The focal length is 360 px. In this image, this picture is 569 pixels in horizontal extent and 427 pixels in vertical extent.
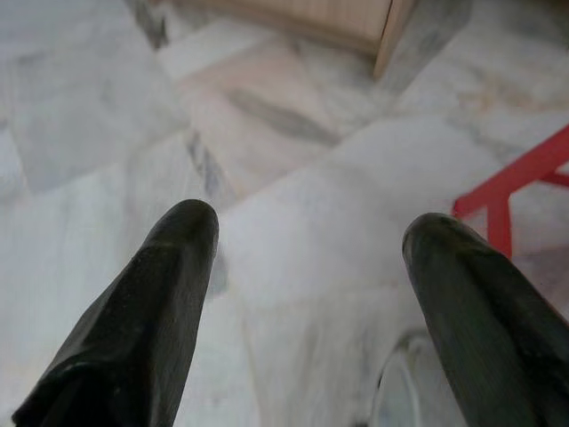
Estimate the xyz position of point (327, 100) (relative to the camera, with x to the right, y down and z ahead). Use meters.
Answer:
(0.085, -0.239, 0.765)

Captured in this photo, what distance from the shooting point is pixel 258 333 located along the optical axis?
0.551m

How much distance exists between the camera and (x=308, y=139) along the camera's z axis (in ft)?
2.346

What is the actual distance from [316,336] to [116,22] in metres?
0.840

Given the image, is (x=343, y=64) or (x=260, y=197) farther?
(x=343, y=64)

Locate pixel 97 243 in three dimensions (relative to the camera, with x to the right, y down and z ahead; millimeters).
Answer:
(-324, 52, 611)

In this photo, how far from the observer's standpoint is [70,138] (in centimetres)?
72.8

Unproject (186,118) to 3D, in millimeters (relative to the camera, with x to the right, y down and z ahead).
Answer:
(-208, -193, 738)

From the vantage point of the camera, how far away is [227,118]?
0.737 meters

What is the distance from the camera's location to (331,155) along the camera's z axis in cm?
69.6

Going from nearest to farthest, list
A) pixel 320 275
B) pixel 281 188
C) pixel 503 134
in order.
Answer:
pixel 320 275, pixel 281 188, pixel 503 134

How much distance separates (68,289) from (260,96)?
0.510 metres

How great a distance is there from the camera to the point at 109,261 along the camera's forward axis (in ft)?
1.960

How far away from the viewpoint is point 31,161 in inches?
27.54

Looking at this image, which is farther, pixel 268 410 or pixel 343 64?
pixel 343 64

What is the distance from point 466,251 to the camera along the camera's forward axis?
0.075 meters

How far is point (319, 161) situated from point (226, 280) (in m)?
0.282

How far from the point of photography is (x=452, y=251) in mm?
79

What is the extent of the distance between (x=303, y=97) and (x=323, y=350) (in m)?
0.505

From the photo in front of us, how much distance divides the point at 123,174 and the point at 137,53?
32.2 cm

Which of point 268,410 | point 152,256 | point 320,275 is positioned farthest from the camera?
point 320,275

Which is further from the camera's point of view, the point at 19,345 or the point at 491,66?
the point at 491,66

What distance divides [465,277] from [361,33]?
737mm
